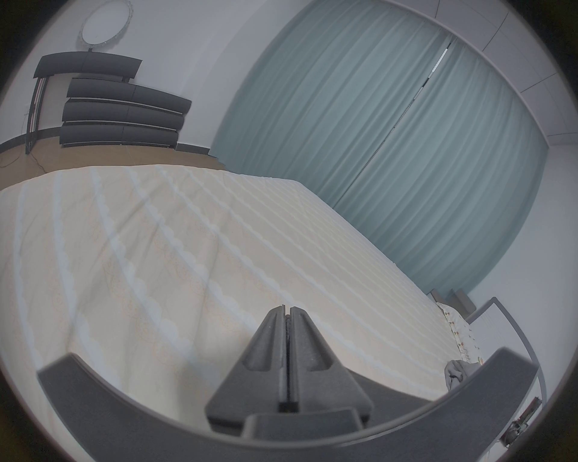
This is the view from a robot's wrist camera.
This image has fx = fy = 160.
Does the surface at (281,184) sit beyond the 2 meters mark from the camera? nope
